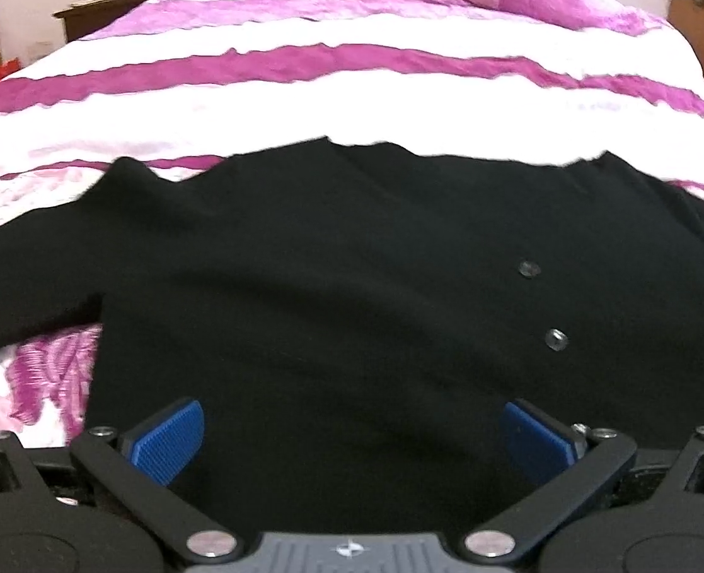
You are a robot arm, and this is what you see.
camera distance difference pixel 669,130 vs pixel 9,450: 14.6 inches
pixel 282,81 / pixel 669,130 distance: 18.2 inches
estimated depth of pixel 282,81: 19.8 inches
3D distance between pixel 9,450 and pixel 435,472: 5.7 inches
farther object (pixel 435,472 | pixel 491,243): pixel 491,243
